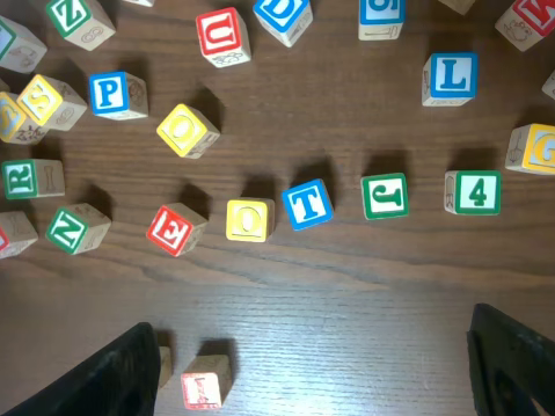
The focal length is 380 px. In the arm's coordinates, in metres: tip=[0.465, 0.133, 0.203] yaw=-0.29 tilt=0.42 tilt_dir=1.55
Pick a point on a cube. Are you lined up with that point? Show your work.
Cube: pixel (541, 144)
Where the gripper would land: (334, 244)
Offset right in the picture ≈ 0.140 m
Offset up in the picture ≈ 0.074 m
Picture right, in the arm's axes = (cos(yaw), sin(yaw)) = (cos(-0.29), sin(-0.29)) = (0.958, -0.286)
Picture up, in the arm's axes = (-sin(yaw), cos(yaw)) = (0.286, 0.958)
Move = offset right × picture right + offset up × picture up = 0.140 × (0.958, -0.286) + 0.074 × (0.286, 0.958) = (0.155, 0.031) m
Goal = tip + move = (0.465, 0.133) + (0.155, 0.031) = (0.620, 0.164) m
Distance to move = √(0.155² + 0.031²) = 0.158 m
Lined up (within 0.02 m)? 0.158 ≥ 0.02, so no
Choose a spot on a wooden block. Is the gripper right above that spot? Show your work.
Wooden block: pixel (6, 41)
Where the gripper would land: (334, 244)
Offset right in the picture ≈ -0.254 m
Offset up in the picture ≈ 0.158 m
Picture right, in the arm's axes = (cos(yaw), sin(yaw)) = (cos(-0.29), sin(-0.29)) = (0.958, -0.286)
Picture up, in the arm's axes = (-sin(yaw), cos(yaw)) = (0.286, 0.958)
Move = offset right × picture right + offset up × picture up = -0.254 × (0.958, -0.286) + 0.158 × (0.286, 0.958) = (-0.198, 0.224) m
Goal = tip + move = (0.465, 0.133) + (-0.198, 0.224) = (0.267, 0.357) m
Distance to move = √((-0.198)² + 0.224²) = 0.299 m
Lined up (within 0.02 m)? 0.299 ≥ 0.02, so no
